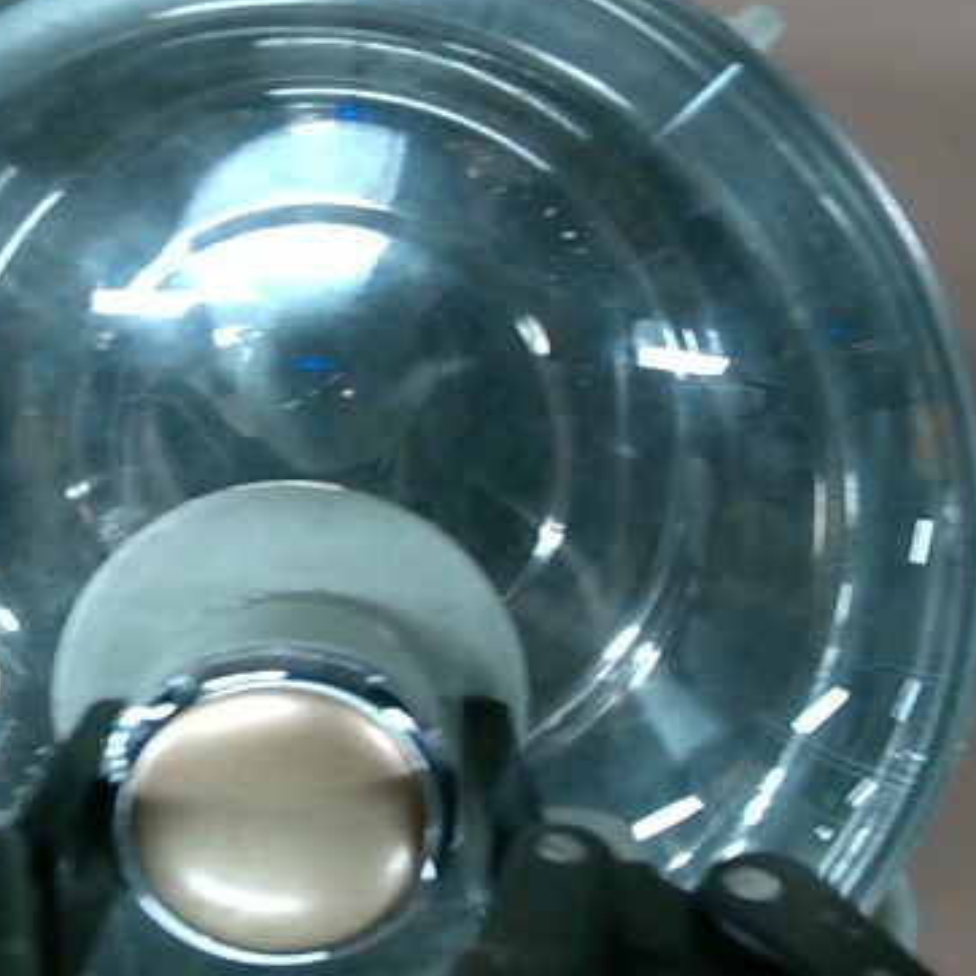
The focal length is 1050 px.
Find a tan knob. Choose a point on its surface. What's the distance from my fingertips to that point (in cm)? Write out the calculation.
Where the fingertips would meet: pixel (298, 757), depth ≈ 16.4 cm
Tan knob: pixel (281, 815), depth ≈ 13.0 cm
Ahead = object depth - fingertip depth = 13.0 - 16.4 = -3.4 cm
Right of the fingertips ≈ 0.0 cm
Down from the fingertips ≈ -0.5 cm
Distance = √(ahead² + right² + down²) = √((-3.4)² + 0.0² + (-0.5)²) = 3.4 cm
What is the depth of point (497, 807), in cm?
12.7
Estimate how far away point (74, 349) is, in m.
0.208
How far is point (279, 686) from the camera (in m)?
0.129
